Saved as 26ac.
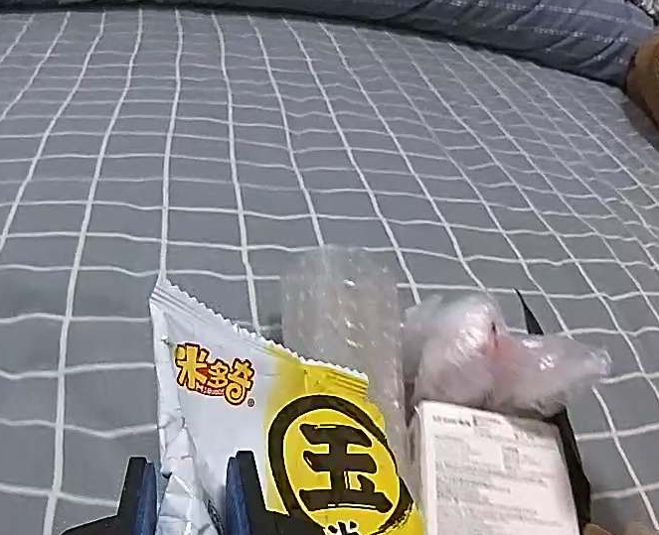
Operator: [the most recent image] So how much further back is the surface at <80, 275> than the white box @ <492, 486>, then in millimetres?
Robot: About 90 mm.
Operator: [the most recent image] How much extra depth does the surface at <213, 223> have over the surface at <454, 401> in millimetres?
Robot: About 126 mm.
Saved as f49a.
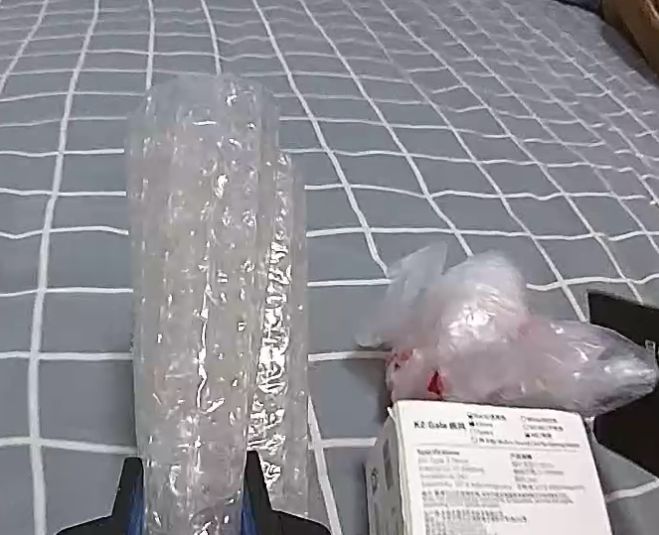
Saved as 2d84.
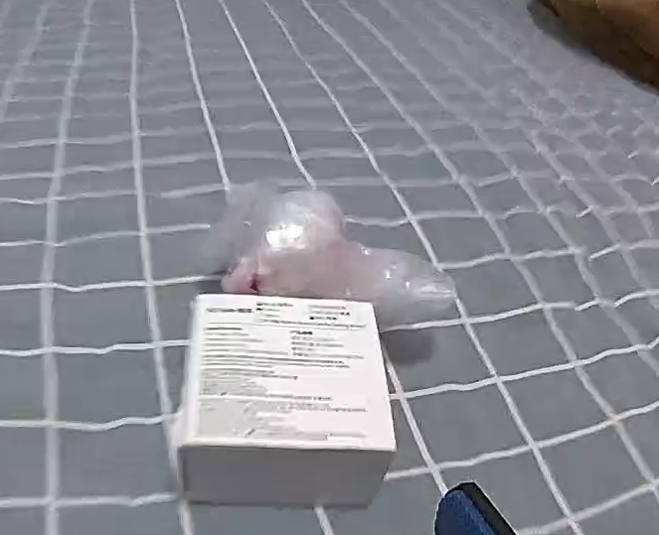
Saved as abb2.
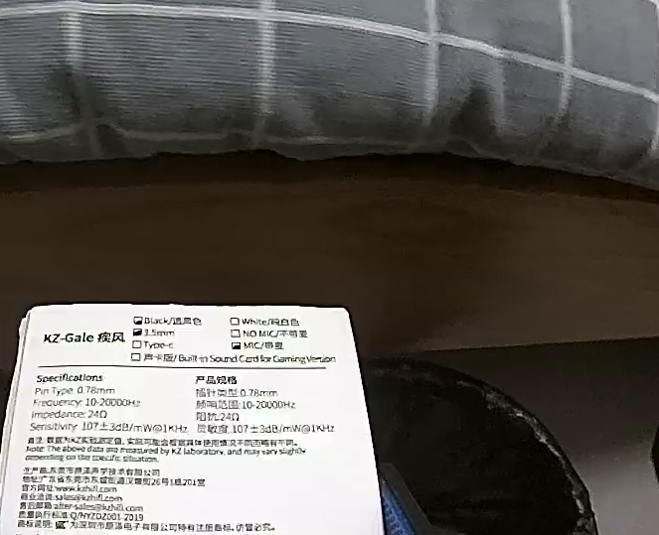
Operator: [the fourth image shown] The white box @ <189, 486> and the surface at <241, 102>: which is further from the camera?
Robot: The surface at <241, 102>.
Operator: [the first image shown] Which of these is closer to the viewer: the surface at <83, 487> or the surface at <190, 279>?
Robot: The surface at <83, 487>.
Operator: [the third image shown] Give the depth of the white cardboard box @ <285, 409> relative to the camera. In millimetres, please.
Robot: About 194 mm.
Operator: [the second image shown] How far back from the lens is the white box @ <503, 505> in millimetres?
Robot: About 160 mm.
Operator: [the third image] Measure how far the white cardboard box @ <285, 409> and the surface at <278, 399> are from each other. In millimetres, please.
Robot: About 4 mm.
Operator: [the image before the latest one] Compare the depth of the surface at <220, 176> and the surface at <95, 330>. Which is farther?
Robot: The surface at <220, 176>.
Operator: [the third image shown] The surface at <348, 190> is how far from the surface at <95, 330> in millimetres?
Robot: About 171 mm.
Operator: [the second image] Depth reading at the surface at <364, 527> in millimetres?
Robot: About 186 mm.
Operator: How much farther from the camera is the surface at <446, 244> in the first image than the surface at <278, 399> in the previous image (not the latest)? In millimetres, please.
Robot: 221 mm.
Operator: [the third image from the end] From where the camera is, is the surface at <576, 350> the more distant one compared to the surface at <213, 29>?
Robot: No.
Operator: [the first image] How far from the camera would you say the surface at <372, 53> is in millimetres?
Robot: About 754 mm.
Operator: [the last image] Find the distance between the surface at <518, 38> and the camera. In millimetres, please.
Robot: About 171 mm.
